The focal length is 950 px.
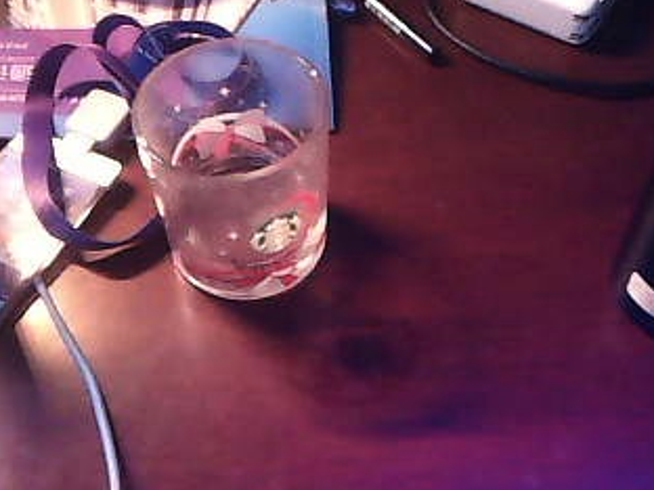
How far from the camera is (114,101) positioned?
1.583ft

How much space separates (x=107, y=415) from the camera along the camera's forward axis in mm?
396

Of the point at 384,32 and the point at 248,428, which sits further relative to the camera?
the point at 384,32

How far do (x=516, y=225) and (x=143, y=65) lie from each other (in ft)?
0.674

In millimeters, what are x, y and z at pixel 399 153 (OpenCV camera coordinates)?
(36, -46, 479)

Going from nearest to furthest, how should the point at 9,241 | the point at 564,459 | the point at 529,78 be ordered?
the point at 564,459 < the point at 9,241 < the point at 529,78

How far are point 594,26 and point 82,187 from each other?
0.284 metres

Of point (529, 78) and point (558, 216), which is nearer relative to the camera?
point (558, 216)

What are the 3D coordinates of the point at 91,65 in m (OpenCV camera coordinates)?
(-0.124, -0.094, 0.496)

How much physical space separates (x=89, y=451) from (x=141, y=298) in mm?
74

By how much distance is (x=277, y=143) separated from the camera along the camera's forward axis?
1.248ft

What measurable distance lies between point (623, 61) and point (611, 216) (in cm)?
10.6

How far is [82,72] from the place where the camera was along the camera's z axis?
49.5 cm

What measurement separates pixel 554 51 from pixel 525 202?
0.347 ft

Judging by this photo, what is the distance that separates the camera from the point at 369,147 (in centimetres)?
48.1

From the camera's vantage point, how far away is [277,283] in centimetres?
42.1

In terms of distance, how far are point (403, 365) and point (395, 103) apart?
0.154 m

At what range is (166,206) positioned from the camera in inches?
15.31

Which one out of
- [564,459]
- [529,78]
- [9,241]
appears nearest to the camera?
[564,459]

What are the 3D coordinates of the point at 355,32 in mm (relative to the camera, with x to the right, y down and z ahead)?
(16, -119, 530)

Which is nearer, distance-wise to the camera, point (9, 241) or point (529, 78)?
point (9, 241)

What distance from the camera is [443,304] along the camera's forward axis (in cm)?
42.8

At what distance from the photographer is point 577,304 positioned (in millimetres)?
428
